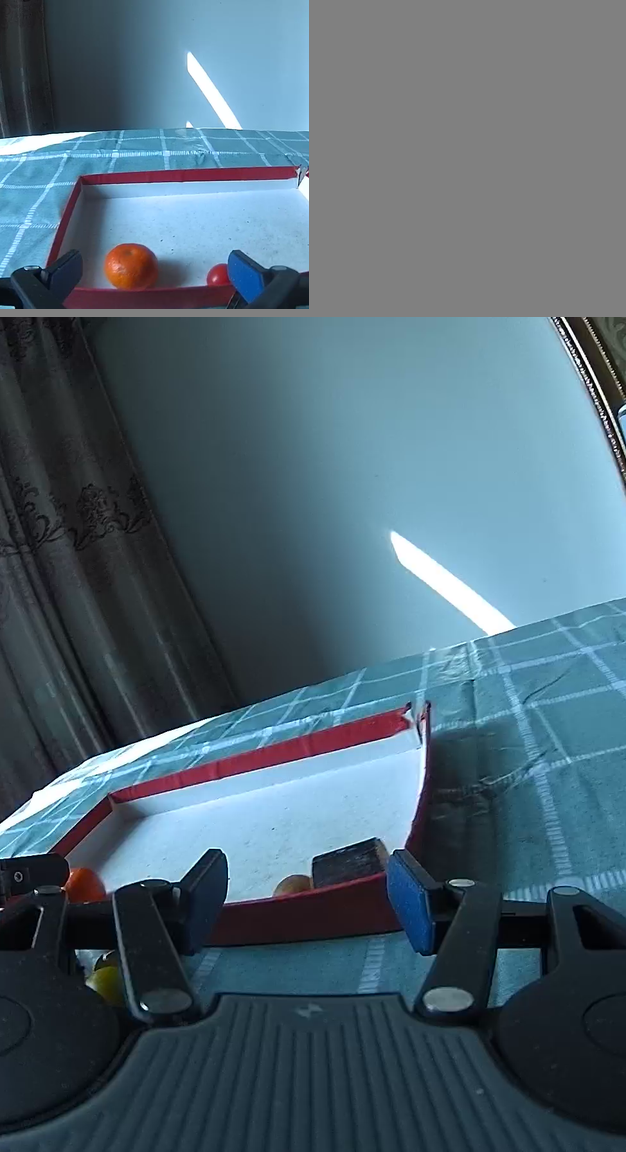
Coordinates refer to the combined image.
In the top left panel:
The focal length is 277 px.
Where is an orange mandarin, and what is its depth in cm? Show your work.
Pixel: (131, 265)
Opposite edges: (103, 266), (158, 266)
Size in pixels = 158 - 103 = 55 px
Actual size ≈ 4.5 cm
Distance = focal length * actual size / size in pixels = 277 * 4.5 / 55 = 22.7 cm
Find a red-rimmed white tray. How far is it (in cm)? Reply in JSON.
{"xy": [186, 174], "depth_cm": 35.9}
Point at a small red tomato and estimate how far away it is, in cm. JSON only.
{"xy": [218, 275], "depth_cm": 21.3}
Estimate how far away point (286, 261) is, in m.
0.250
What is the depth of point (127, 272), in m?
0.208
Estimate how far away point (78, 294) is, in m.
0.187
